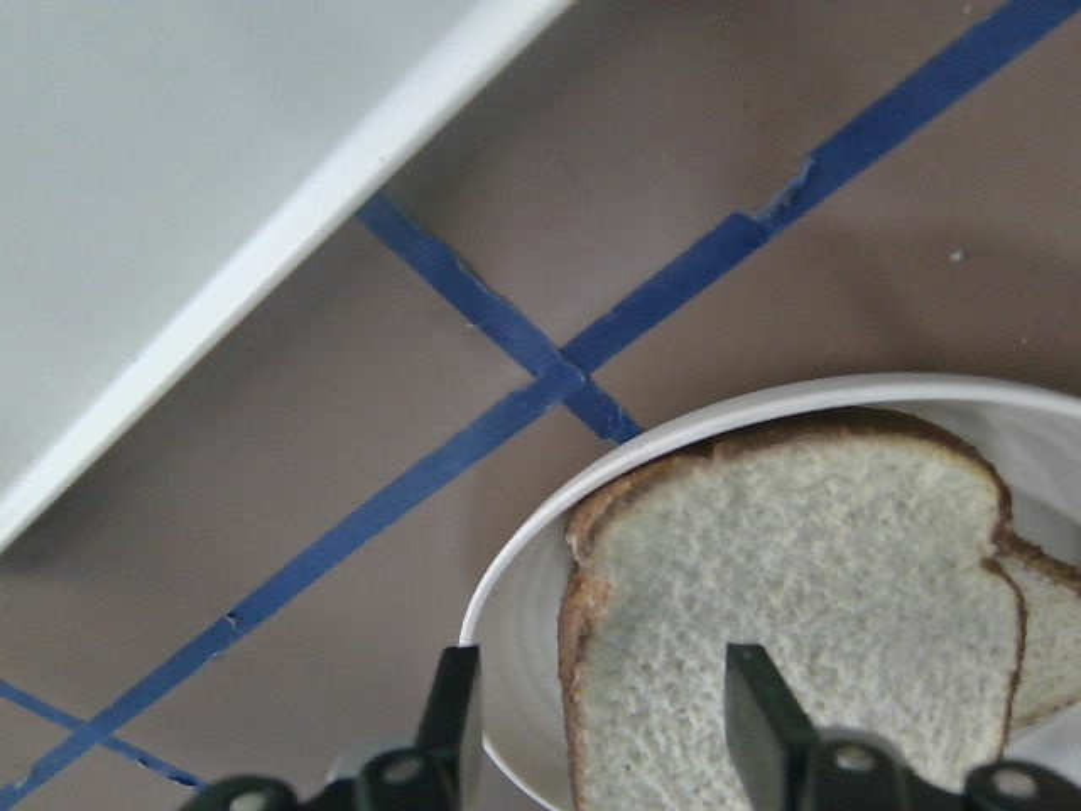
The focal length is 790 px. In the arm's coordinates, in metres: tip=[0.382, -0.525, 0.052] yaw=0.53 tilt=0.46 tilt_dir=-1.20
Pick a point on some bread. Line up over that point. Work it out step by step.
Bread: pixel (835, 539)
Spot straight below the gripper: (602, 625)
Gap right in the picture ≈ 0.048 m
Gap up in the picture ≈ 0.021 m
Picture right, in the arm's axes = (cos(yaw), sin(yaw)) = (cos(0.53), sin(0.53)) = (0.863, 0.506)
Picture up, in the arm's axes = (-sin(yaw), cos(yaw)) = (-0.506, 0.863)
Move = gap right * picture right + gap up * picture up = 0.048 * (0.863, 0.506) + 0.021 * (-0.506, 0.863) = (0.031, 0.042) m
Target = tip + move = (0.382, -0.525) + (0.031, 0.042) = (0.413, -0.483) m
Length of the move = sqrt(0.031^2 + 0.042^2) = 0.052 m
Lined up already (within 0.02 m)? 0.052 >= 0.02, so no
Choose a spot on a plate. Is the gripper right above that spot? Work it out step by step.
Plate: pixel (1022, 426)
Spot straight below the gripper: (602, 625)
Gap right in the picture ≈ 0.093 m
Gap up in the picture ≈ 0.034 m
Picture right, in the arm's axes = (cos(yaw), sin(yaw)) = (cos(0.53), sin(0.53)) = (0.863, 0.506)
Picture up, in the arm's axes = (-sin(yaw), cos(yaw)) = (-0.506, 0.863)
Move = gap right * picture right + gap up * picture up = 0.093 * (0.863, 0.506) + 0.034 * (-0.506, 0.863) = (0.063, 0.076) m
Target = tip + move = (0.382, -0.525) + (0.063, 0.076) = (0.445, -0.449) m
Length of the move = sqrt(0.063^2 + 0.076^2) = 0.099 m
Lined up (within 0.02 m)? 0.099 >= 0.02, so no
